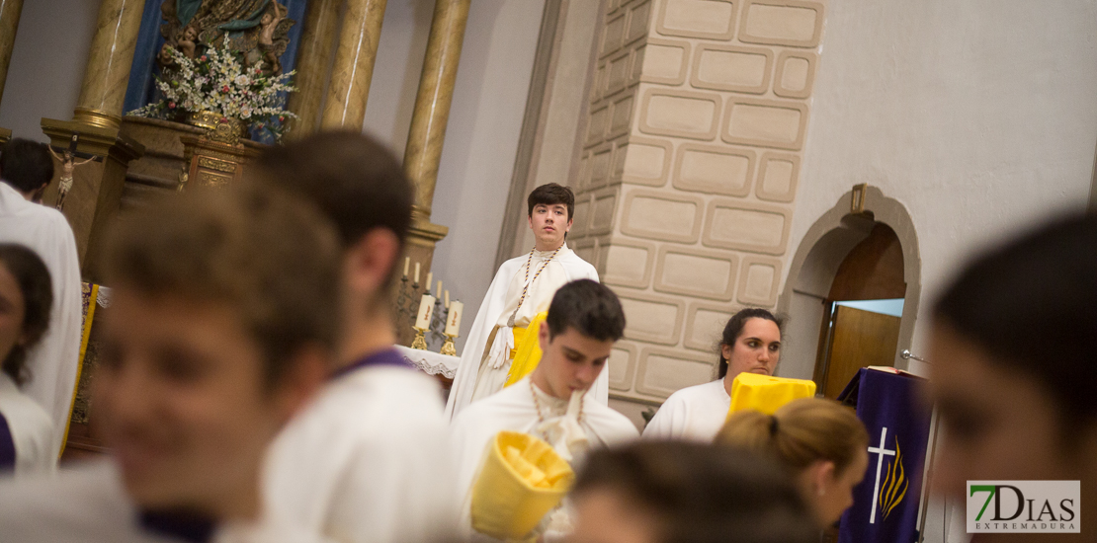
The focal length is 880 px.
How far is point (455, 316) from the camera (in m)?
6.543
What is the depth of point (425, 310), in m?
6.445
